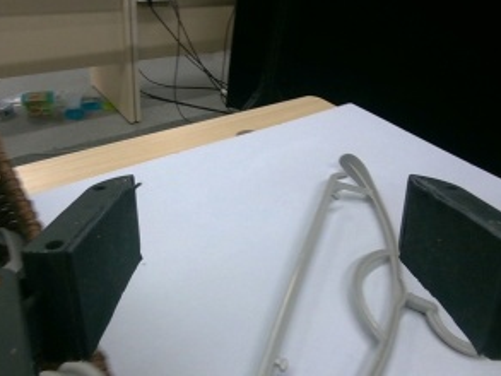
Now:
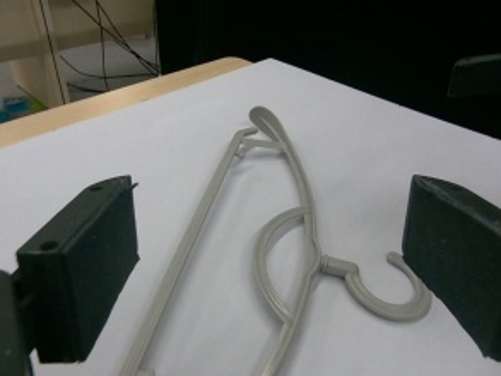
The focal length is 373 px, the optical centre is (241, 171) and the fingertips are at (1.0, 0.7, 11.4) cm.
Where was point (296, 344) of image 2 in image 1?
[388, 359]
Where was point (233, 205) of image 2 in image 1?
[330, 239]
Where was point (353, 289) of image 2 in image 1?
[432, 324]
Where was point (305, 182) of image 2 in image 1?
[389, 226]
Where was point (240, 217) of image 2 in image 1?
[336, 250]
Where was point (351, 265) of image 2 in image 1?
[432, 304]
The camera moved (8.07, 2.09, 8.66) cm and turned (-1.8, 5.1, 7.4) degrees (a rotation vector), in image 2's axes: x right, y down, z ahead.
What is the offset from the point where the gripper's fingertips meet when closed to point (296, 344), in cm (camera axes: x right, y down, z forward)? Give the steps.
In image 1: (388, 359)
Lens distortion: small
Corrected for the turn = (388, 359) rotated by (1.8, -5.1, -7.4) degrees = (370, 321)
Shift in x = 370 − 296 = 74 px
Pixels from centre = 370 − 241 = 129 px
Depth = (focal length × move right − pixels from centre × move ahead) / shift = (373 × 8.07 − 129 × 8.66) / 74 = (3010.11 − 1117.14) / 74 = 1892.97 / 74 = 25.6 cm
Right of the camera = (x − centre x) × depth / focal length = (296 − 241) × 25.6 / 373 = 3.8 cm
Down from the camera = (y − centre y) × depth / focal length = (344 − 171) × 25.6 / 373 = 11.9 cm
Offset = (right, down, depth) − fingertips = (3.8, 11.9, 25.6) − (1.0, 0.7, 11.4) = (2.8, 11.2, 14.2) cm
Is that point where the fingertips would close? no
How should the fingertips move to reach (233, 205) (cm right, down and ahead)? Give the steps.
In image 1: (330, 239)
Lens distortion: small
Corrected for the turn = (330, 239) rotated by (1.8, -5.1, -7.4) degrees = (302, 216)
Shift in x = 302 − 233 = 69 px
Pixels from centre = 302 − 241 = 61 px
Depth = (focal length × move right − pixels from centre × move ahead) / shift = (373 × 8.07 − 61 × 8.66) / 69 = (3010.11 − 528.26) / 69 = 2481.85 / 69 = 36.0 cm
Right of the camera = (x − centre x) × depth / focal length = (233 − 241) × 36.0 / 373 = -0.8 cm
Down from the camera = (y − centre y) × depth / focal length = (205 − 171) × 36.0 / 373 = 3.3 cm
Offset = (right, down, depth) − fingertips = (-0.8, 3.3, 36.0) − (1.0, 0.7, 11.4) = (-1.8, 2.6, 24.6) cm
Is that point where the fingertips would close? no
